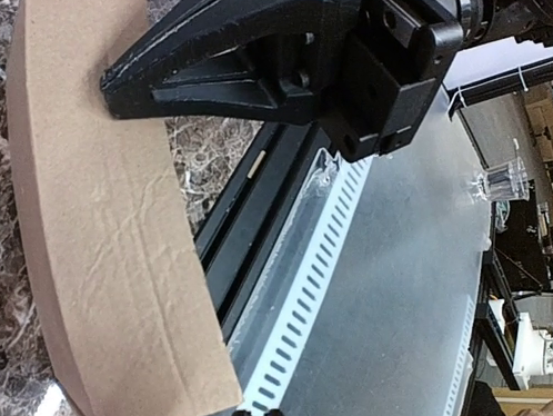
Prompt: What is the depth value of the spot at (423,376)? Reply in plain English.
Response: It's 425 mm away.

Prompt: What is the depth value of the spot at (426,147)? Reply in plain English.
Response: It's 528 mm away.

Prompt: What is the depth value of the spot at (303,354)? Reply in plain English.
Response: It's 289 mm away.

